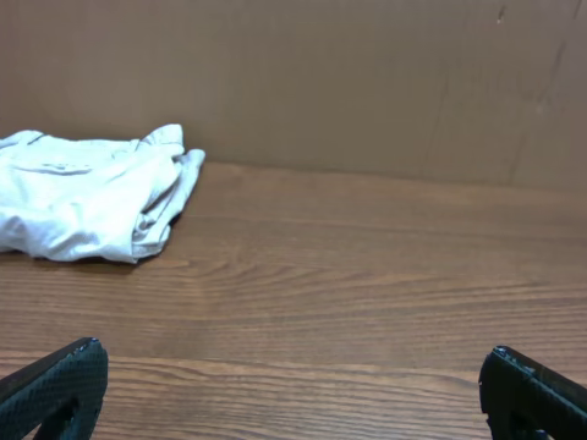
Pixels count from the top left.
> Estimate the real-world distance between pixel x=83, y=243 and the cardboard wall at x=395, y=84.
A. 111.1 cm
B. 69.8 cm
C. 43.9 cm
C
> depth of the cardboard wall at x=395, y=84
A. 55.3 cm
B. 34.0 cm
A
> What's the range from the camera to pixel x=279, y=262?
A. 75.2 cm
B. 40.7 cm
B
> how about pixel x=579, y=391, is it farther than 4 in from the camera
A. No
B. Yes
A
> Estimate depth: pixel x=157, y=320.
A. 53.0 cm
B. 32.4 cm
B
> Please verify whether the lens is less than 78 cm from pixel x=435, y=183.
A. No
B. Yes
B
